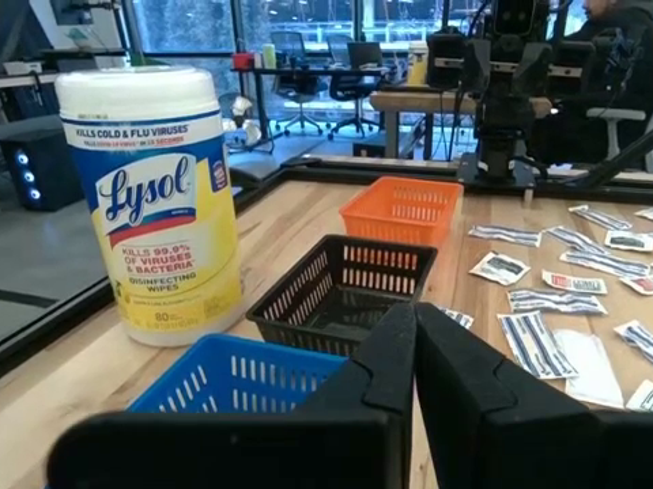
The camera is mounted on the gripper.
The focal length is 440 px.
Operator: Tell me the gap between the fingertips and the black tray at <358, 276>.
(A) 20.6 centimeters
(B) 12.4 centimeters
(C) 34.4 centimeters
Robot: (C) 34.4 centimeters
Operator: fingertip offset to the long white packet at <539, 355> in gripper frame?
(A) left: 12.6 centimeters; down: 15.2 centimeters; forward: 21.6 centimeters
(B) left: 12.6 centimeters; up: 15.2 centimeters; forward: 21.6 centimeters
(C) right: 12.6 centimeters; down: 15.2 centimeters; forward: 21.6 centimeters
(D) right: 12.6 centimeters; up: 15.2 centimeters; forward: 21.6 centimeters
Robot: (C) right: 12.6 centimeters; down: 15.2 centimeters; forward: 21.6 centimeters
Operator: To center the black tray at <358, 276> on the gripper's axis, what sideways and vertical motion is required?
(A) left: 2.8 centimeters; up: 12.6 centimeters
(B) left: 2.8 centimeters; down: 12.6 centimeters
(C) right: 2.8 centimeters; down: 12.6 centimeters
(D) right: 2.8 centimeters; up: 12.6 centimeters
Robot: (B) left: 2.8 centimeters; down: 12.6 centimeters
